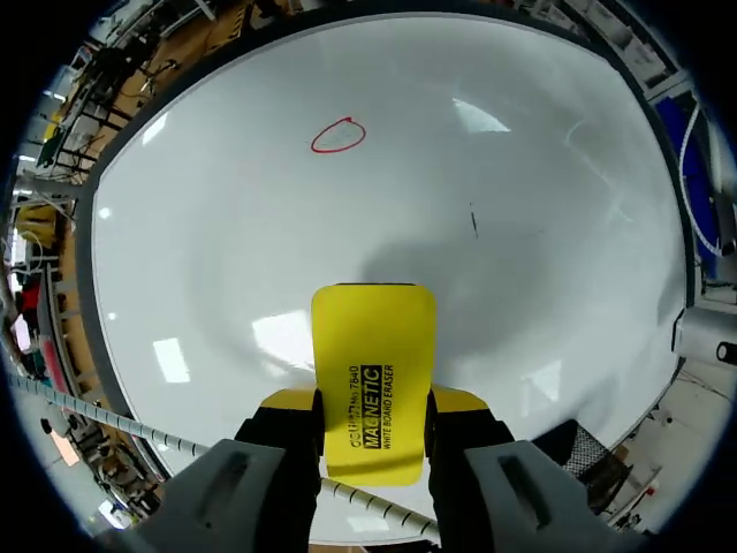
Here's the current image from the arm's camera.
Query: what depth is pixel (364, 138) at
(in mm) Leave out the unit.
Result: 143
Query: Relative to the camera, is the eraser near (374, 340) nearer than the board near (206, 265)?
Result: Yes.
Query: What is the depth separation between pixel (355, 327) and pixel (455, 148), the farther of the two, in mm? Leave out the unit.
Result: 55
